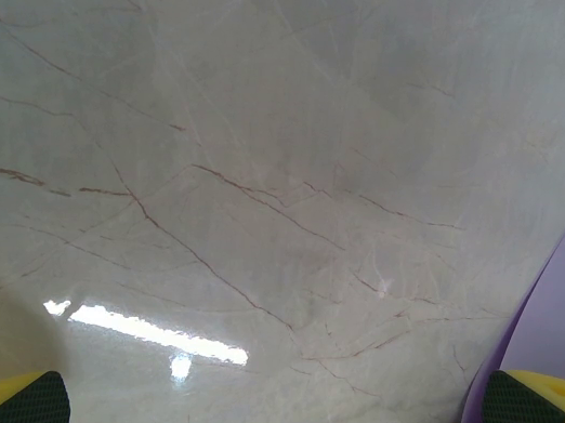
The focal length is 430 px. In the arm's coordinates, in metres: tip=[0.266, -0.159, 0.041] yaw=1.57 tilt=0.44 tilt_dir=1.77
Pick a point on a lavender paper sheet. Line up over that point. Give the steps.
Lavender paper sheet: at (563, 333)
Where the gripper would land: (233, 334)
Gap right in the image ~ 0.149 m
Gap up in the image ~ -0.042 m
Image right, in the arm's axes = (cos(yaw), sin(yaw)) = (cos(1.57), sin(1.57)) = (0.001, 1.000)
Image up, in the arm's axes = (-sin(yaw), cos(yaw)) = (-1.000, 0.001)
Move = gap right * image right + gap up * image up = 0.149 * (0.001, 1.000) + (-0.042) * (-1.000, 0.001) = (0.042, 0.149) m
Goal = tip + move = (0.266, -0.159) + (0.042, 0.149) = (0.308, -0.010) m
Length of the move = sqrt(0.042**2 + 0.149**2) = 0.155 m
Lined up before moving (within 0.02 m)? 0.155 >= 0.02, so no
